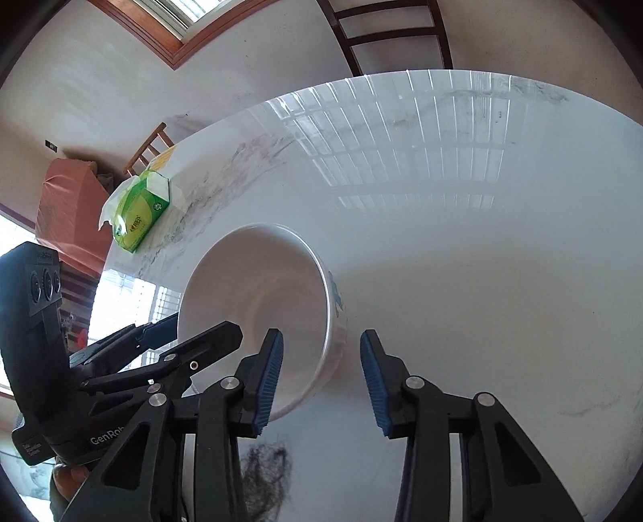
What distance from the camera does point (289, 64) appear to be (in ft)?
2.215

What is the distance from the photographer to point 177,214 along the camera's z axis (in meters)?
0.327

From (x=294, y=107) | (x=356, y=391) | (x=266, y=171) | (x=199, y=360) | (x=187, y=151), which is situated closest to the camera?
(x=199, y=360)

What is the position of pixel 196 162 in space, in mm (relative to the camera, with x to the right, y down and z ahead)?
(-216, -193, 362)

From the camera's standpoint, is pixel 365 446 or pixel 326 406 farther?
pixel 326 406

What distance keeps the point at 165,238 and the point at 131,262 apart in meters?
0.139

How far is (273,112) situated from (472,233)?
31.8 centimetres

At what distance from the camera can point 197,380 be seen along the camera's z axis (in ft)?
0.431

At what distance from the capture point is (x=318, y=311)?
16.4 centimetres

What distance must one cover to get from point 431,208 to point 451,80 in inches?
7.65

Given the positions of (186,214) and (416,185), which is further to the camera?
(186,214)

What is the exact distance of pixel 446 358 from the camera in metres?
0.129

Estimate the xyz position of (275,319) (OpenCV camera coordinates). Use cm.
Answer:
(-3.3, 3.4, 17.7)

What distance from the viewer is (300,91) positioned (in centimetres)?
29.9

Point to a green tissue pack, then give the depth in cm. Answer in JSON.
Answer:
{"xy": [141, 213], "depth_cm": 33.2}

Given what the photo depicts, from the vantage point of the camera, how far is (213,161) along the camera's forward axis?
33.2 centimetres

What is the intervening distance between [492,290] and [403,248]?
6.8 cm

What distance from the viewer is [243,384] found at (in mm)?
76
